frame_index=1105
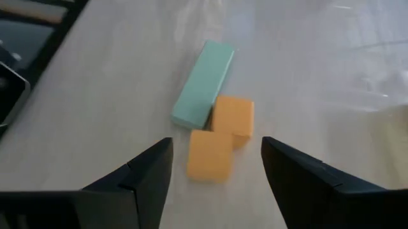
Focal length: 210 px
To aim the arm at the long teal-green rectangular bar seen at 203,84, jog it 1.0 cm to the left and 1.7 cm up.
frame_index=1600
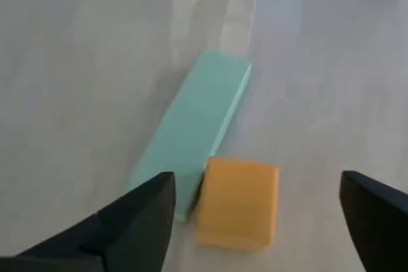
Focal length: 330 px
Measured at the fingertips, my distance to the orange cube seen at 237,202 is 1.8 cm.
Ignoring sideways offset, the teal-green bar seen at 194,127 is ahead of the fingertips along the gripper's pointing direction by 4.7 cm.
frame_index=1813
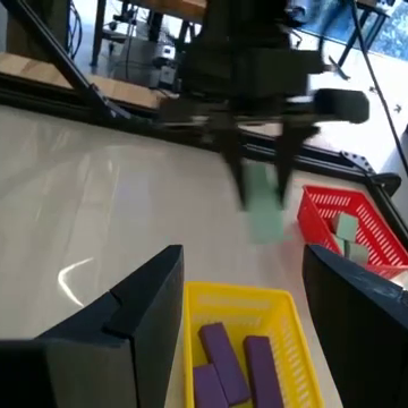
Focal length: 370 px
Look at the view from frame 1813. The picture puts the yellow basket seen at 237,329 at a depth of 37.8 cm.
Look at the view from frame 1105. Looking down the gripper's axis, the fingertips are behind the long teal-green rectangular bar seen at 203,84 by 7.6 cm.
